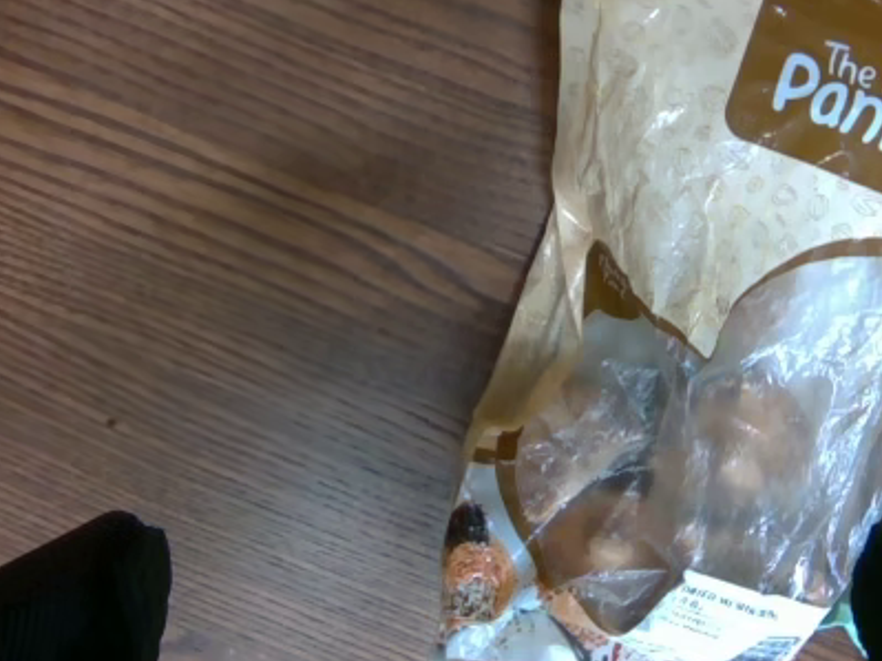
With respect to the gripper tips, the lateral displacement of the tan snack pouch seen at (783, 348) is 0.07 metres to the right.
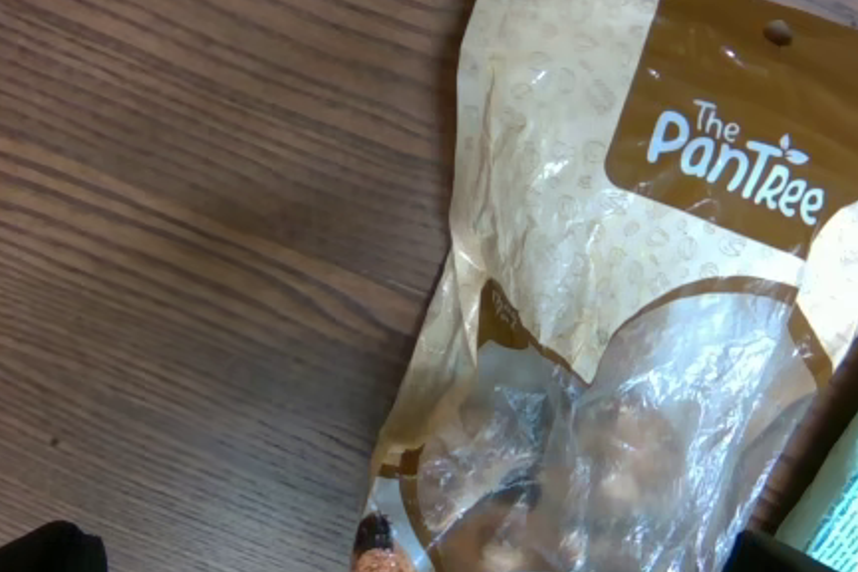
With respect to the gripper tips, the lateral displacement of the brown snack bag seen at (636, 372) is 0.06 metres to the right.
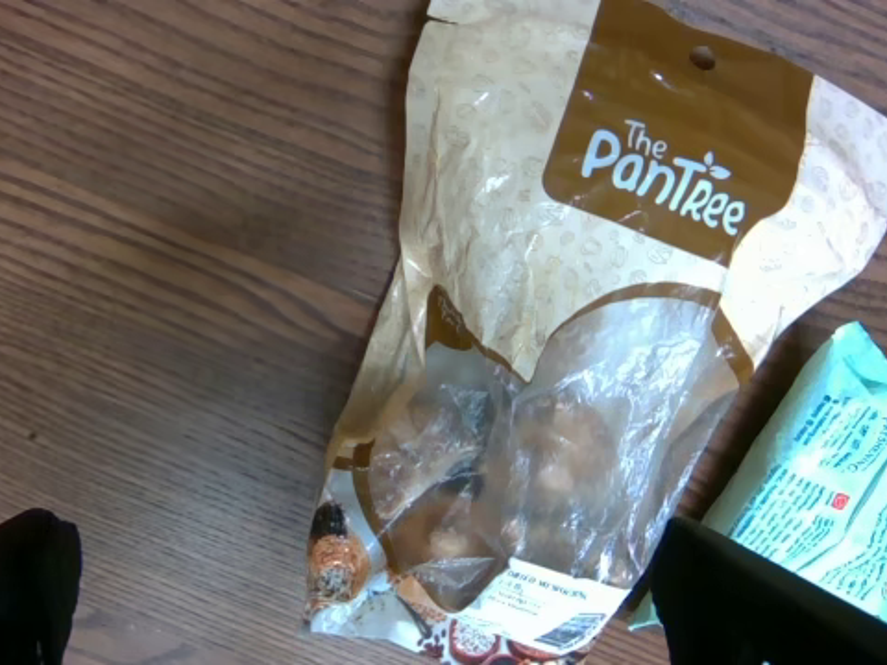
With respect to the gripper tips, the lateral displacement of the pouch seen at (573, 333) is 0.06 metres to the right.
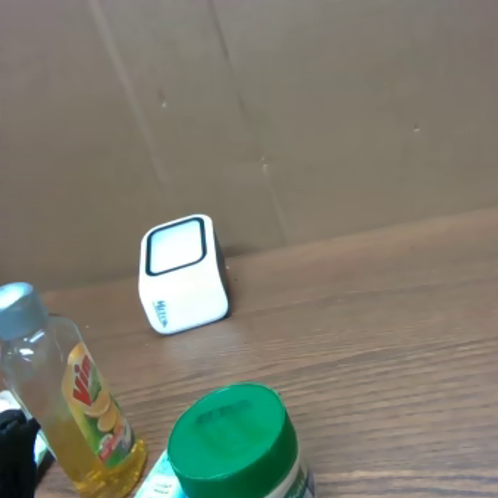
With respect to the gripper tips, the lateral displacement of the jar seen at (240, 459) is 0.02 metres to the left.
